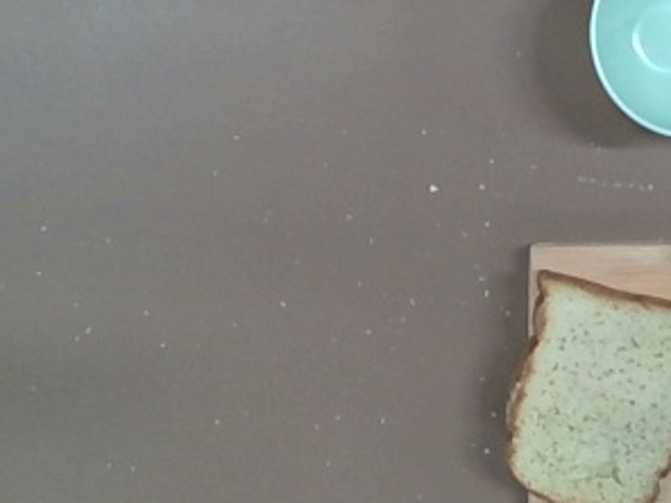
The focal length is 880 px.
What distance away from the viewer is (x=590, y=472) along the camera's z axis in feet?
1.754

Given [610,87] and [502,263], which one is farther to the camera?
[502,263]

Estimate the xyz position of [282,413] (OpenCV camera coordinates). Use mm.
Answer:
(-33, 106, 585)

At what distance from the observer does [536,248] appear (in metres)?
0.537

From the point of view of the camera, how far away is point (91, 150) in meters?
0.573

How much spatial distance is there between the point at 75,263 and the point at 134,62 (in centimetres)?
13.5

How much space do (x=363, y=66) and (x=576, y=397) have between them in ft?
0.792

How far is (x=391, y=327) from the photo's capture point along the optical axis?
566mm

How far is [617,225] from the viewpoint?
0.535 meters

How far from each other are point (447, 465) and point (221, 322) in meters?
0.175

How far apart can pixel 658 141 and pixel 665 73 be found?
0.141 ft

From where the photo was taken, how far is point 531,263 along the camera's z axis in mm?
538

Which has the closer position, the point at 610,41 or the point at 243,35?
the point at 610,41

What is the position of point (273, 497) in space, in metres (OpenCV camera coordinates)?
(-0.040, 0.163, 0.596)

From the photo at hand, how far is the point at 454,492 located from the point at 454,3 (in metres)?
0.315

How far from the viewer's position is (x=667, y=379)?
515 mm

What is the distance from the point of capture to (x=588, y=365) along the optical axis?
0.520 meters

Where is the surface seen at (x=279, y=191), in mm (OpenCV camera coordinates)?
(-33, -38, 560)

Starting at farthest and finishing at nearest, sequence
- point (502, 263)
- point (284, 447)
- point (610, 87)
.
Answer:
point (284, 447)
point (502, 263)
point (610, 87)

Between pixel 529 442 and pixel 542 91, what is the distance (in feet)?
0.711

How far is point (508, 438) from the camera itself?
0.539 meters

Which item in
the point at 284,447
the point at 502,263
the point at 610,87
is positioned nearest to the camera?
the point at 610,87

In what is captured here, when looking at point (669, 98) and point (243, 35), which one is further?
point (243, 35)
